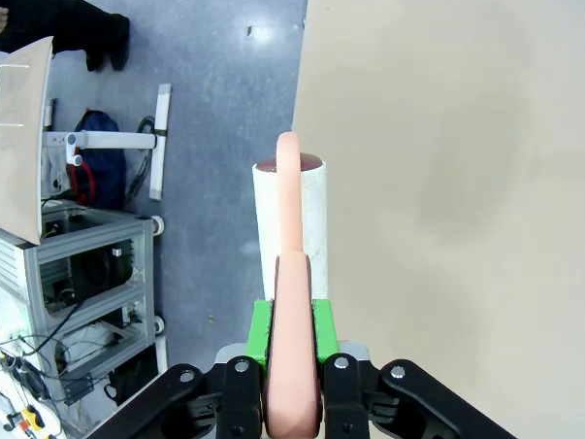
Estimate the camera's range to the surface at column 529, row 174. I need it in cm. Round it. Around 28 centimeters.
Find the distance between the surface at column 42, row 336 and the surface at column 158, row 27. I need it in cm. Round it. Close to 136 centimeters.
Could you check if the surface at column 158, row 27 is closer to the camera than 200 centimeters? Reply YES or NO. YES.
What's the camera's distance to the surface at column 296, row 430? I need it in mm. It's roughly 92 millimeters from the lens.
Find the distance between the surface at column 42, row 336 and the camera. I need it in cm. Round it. Close to 91 centimeters.
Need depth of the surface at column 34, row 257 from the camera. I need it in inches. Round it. About 34 inches from the camera.
